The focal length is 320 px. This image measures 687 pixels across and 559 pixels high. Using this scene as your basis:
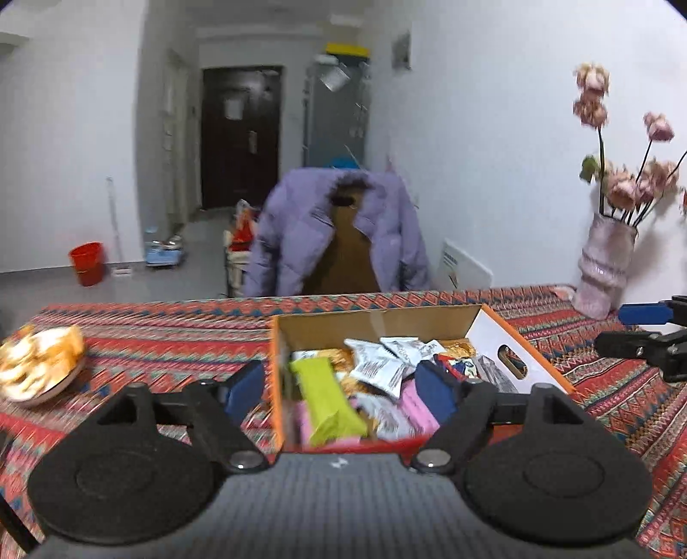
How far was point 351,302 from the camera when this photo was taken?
59.9 centimetres

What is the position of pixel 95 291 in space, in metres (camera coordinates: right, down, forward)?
(-1.930, 0.036, 1.989)

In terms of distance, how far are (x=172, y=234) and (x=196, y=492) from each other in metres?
3.61

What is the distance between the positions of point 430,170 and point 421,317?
55.99 inches

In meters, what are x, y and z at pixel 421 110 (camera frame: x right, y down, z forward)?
(0.477, -1.050, 1.675)

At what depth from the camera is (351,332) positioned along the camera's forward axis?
44.7cm

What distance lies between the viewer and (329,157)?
2758mm

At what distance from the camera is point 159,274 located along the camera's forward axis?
2.34m

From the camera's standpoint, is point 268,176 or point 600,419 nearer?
point 600,419

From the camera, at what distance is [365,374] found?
0.36 meters

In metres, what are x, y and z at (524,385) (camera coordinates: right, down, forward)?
(0.240, 0.130, 0.358)

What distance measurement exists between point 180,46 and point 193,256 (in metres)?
2.42

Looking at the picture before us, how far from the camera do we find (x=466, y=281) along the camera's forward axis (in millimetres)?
1361

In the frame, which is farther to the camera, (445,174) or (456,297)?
(445,174)

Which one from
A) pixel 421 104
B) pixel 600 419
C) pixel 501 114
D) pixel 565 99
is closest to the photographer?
pixel 600 419

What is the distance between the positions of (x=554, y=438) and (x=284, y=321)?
1.269 feet

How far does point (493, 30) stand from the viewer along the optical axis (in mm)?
905

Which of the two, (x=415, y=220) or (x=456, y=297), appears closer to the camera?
(x=456, y=297)

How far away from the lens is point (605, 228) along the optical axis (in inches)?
20.07

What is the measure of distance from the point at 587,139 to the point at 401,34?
5.777 feet

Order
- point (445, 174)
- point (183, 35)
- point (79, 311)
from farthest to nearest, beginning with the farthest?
point (183, 35)
point (445, 174)
point (79, 311)

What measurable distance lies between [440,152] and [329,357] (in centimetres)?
148.4

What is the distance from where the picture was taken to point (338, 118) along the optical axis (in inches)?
102.75
